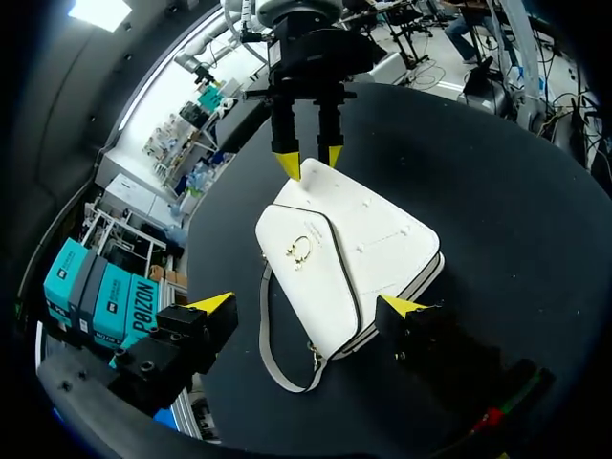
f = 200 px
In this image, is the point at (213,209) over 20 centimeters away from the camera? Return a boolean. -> true
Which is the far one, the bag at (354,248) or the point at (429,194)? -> the point at (429,194)
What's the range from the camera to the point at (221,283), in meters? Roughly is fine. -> 0.38 meters
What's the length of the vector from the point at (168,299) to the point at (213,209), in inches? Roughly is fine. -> 23 inches
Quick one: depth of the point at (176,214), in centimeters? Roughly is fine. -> 383 centimeters
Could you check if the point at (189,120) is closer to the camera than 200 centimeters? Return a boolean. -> false
